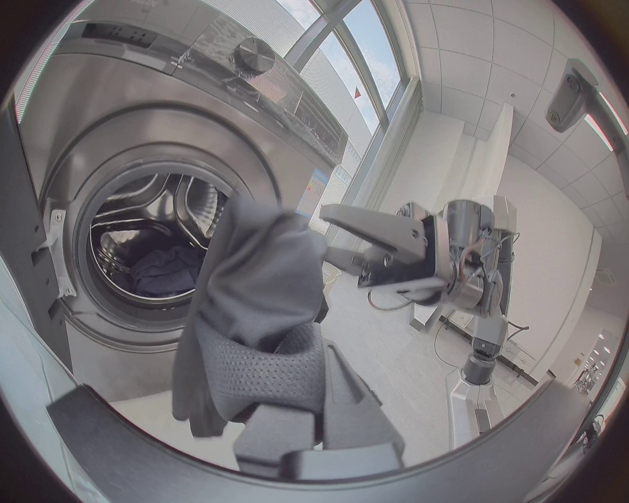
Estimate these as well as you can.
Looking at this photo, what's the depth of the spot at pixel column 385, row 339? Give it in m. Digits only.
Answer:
1.150
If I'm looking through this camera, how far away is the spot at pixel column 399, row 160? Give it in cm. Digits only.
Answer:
208.5
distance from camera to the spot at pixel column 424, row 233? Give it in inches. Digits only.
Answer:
4.3
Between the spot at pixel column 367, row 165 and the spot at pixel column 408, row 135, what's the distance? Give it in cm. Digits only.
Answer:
91.6
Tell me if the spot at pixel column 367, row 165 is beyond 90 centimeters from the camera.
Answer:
yes
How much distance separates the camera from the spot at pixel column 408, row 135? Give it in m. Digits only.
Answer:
1.930
